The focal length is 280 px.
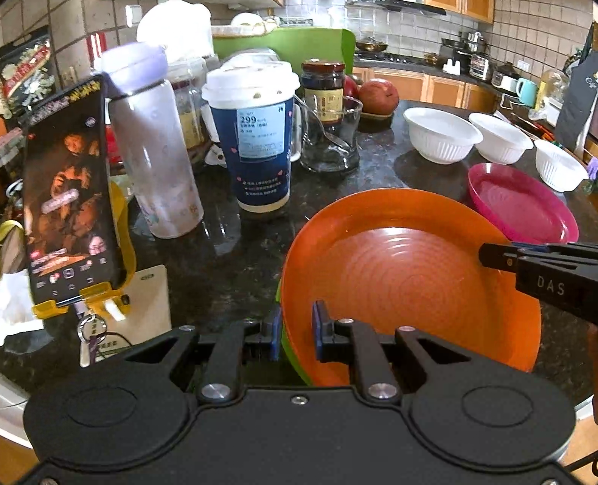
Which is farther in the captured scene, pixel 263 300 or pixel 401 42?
pixel 401 42

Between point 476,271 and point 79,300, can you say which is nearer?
point 79,300

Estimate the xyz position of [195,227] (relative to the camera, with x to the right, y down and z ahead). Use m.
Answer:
(-0.103, -0.015, 0.268)

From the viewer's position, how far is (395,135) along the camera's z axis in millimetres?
423

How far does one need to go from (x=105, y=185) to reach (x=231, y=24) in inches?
70.66

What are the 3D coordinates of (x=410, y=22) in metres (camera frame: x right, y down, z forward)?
(1.098, -2.179, 1.979)

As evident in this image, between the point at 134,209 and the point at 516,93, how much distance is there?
2.497 m

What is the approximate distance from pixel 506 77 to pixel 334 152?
2.298 m

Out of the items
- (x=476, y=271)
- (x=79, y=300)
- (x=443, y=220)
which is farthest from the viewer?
(x=443, y=220)

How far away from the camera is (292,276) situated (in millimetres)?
165

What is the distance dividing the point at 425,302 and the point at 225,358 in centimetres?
14.0

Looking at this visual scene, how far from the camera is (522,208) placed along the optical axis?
278 mm

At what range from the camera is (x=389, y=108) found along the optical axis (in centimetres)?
44.2

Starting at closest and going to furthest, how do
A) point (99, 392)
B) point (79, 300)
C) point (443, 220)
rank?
point (99, 392), point (79, 300), point (443, 220)

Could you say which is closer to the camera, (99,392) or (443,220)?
(99,392)

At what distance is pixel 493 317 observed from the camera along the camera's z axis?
0.154 metres

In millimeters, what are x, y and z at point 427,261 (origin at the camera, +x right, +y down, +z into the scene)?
(92, 13, 188)

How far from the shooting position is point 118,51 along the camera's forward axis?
137 mm

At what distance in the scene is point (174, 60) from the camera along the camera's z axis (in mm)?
296

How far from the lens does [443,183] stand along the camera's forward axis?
1.041 feet

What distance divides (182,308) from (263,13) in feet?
9.053

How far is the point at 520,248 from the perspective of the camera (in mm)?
140

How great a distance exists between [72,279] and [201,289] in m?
0.107
